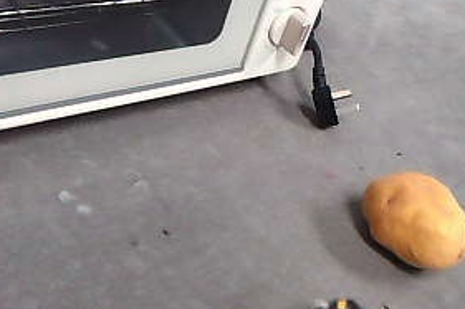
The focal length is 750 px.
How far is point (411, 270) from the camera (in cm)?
58.2
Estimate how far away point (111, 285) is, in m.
0.471
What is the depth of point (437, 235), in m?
0.541
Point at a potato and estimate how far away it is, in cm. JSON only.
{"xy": [416, 215], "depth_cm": 54.4}
